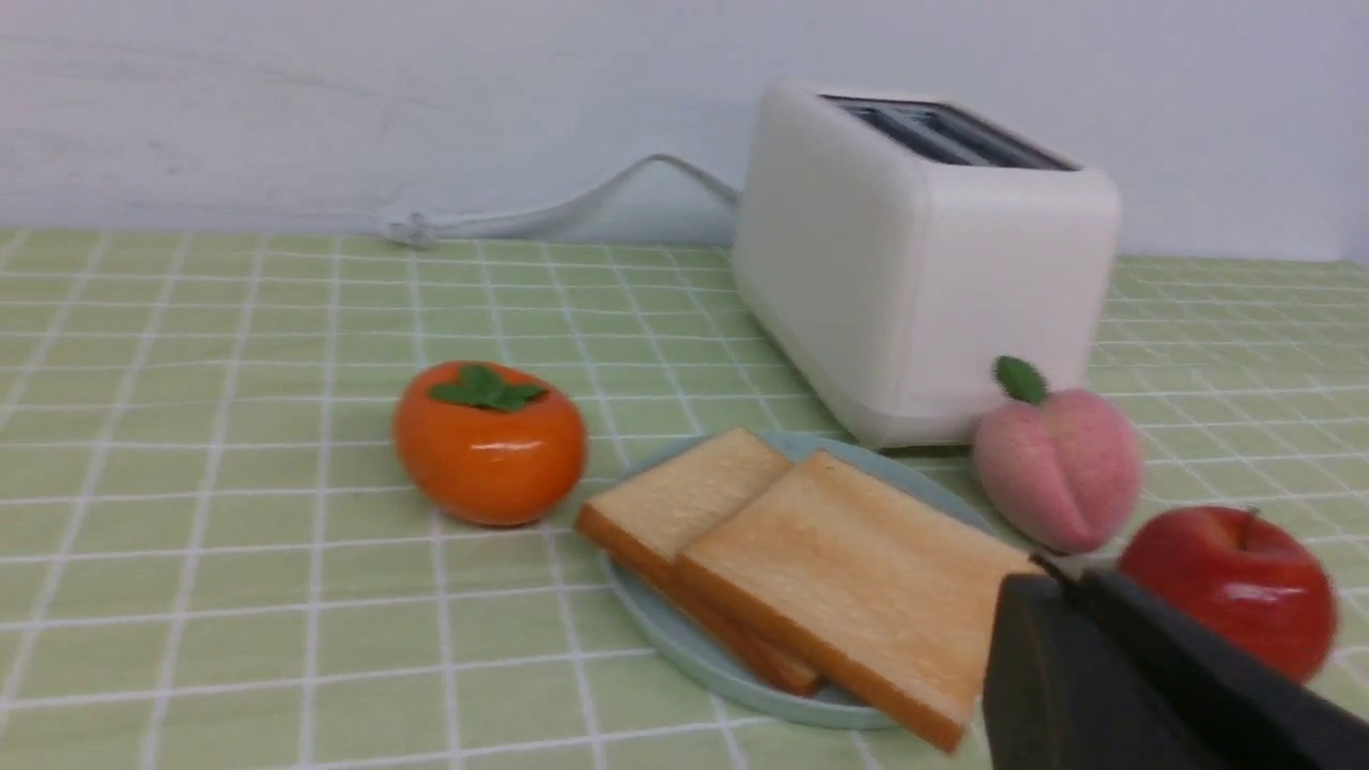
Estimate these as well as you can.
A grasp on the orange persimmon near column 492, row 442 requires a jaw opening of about 8.7 centimetres.
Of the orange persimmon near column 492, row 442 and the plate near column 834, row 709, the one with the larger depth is the orange persimmon.
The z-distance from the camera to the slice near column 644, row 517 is 40.2 centimetres.
